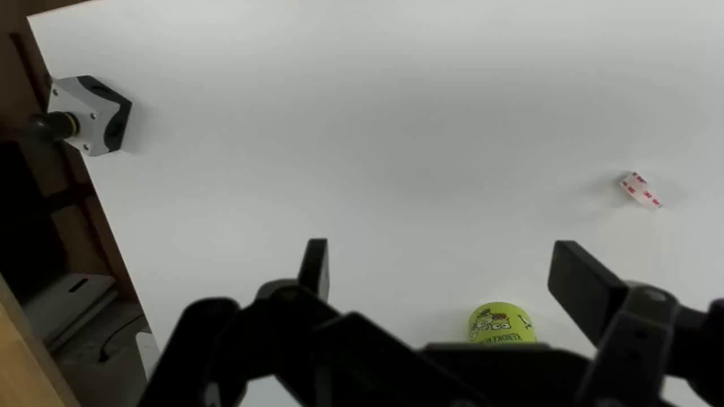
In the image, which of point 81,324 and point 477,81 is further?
point 81,324

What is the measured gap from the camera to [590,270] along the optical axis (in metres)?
0.132

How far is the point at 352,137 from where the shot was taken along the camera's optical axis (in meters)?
0.514

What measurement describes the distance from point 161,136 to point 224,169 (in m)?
0.101

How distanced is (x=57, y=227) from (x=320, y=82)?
1849mm

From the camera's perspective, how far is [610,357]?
84 mm

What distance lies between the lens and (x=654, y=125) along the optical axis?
0.430m

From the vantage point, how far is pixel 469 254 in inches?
20.97

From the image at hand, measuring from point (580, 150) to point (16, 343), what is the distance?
1.191 m

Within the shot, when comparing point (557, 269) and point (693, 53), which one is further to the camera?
point (693, 53)

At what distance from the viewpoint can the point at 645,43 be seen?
407 mm

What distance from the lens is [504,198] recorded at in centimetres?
49.5

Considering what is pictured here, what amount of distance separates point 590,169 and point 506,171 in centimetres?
8.8

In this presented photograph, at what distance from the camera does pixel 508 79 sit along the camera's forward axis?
0.448 meters

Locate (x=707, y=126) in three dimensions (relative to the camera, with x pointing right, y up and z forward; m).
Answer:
(0.346, 0.079, 0.419)

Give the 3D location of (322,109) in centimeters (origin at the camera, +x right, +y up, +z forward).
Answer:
(-5.2, 11.9, 51.0)

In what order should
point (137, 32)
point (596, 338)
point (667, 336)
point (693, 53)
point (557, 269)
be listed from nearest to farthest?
point (667, 336) < point (596, 338) < point (557, 269) < point (693, 53) < point (137, 32)

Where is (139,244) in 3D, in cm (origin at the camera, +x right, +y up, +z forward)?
(-36.1, -6.3, 67.0)

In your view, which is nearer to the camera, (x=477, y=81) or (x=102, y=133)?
(x=477, y=81)

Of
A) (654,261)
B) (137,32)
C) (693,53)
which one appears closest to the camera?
(693,53)

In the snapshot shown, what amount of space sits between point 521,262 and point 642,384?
46.8 centimetres

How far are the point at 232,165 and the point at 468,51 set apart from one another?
13.30 inches

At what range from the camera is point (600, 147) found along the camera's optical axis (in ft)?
1.474
